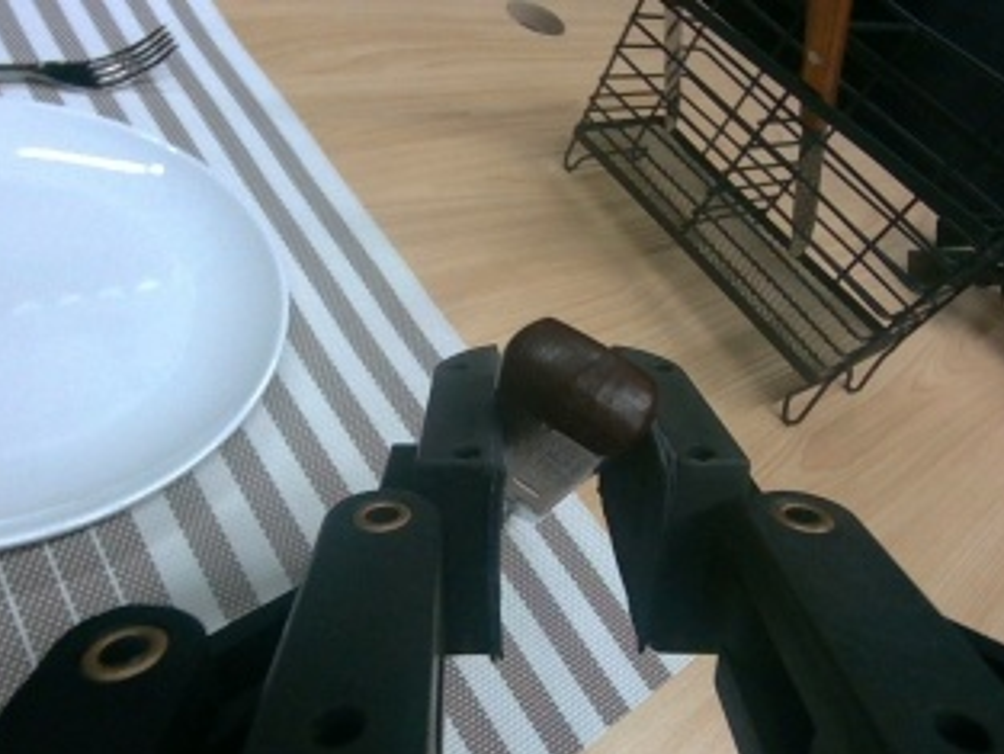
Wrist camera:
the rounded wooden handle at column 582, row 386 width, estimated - 1.1 centimetres.
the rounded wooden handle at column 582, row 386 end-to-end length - 1.9 centimetres.
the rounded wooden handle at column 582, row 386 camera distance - 8.4 centimetres.
